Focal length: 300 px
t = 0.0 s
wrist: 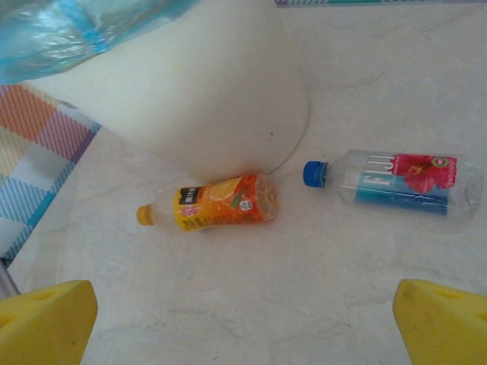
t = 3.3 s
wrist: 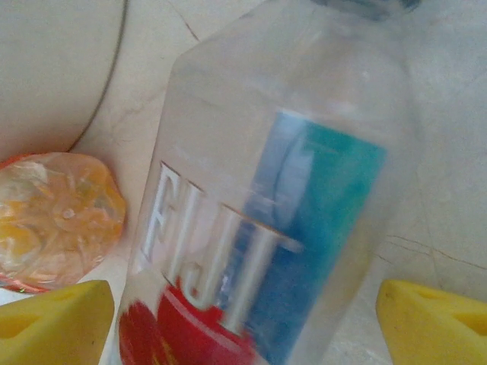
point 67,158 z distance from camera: 139 millimeters.
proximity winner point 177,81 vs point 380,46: Point 380,46.
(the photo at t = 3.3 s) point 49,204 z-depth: 125 millimeters.
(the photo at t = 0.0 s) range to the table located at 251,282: 363 millimeters.
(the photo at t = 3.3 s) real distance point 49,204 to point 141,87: 65 millimeters.
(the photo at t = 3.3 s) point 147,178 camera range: 145 millimeters.
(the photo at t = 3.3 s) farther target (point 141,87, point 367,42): Point 141,87.
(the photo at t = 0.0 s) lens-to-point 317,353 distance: 301 millimeters.
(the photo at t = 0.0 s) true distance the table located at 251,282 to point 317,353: 104 millimeters.
